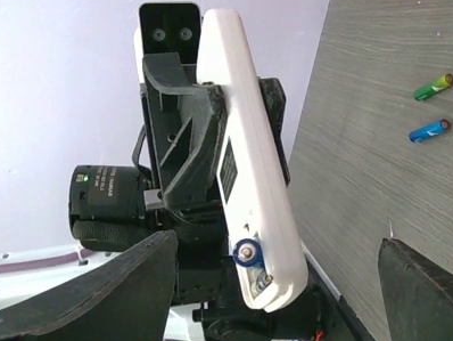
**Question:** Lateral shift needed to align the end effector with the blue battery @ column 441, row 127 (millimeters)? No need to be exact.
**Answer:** 129 millimeters to the right

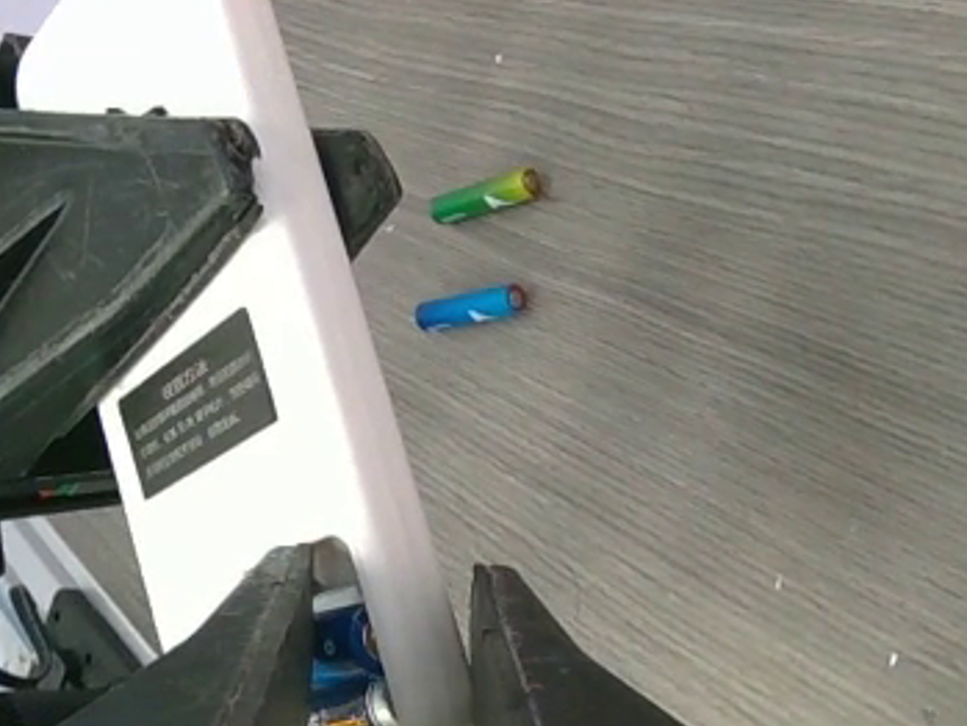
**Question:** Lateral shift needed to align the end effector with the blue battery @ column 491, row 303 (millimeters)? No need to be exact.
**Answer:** 28 millimeters to the right

